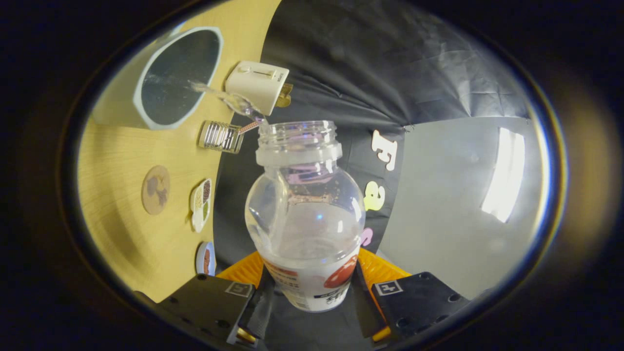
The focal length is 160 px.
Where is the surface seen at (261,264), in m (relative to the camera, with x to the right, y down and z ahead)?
(-0.040, 0.070, 0.098)

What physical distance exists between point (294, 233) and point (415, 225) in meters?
1.653

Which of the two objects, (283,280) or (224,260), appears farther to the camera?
(224,260)

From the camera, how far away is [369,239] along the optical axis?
1.234 m

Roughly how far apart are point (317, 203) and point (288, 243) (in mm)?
27

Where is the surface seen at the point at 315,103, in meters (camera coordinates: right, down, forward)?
(-0.001, -0.551, 0.878)

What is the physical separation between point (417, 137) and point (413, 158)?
26.7cm

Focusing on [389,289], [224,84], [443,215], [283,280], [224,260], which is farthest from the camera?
[443,215]

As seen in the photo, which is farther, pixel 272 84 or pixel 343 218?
pixel 272 84

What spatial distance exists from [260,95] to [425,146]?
156.6cm

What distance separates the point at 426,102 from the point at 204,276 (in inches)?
55.56

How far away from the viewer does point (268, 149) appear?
2.84 inches

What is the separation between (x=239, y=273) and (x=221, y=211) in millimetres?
720

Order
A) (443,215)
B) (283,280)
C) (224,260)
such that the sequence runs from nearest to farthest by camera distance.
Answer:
(283,280) < (224,260) < (443,215)

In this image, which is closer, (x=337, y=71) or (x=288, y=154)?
(x=288, y=154)

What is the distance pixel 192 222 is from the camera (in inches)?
11.44

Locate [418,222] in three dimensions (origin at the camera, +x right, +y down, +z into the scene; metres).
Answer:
(1.002, 0.453, 1.285)

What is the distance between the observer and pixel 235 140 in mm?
324

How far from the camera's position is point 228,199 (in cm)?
68.7

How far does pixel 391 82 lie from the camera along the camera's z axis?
0.719 meters

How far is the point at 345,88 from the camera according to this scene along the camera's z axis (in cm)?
85.2

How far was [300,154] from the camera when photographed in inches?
2.74

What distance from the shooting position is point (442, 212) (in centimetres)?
107.8
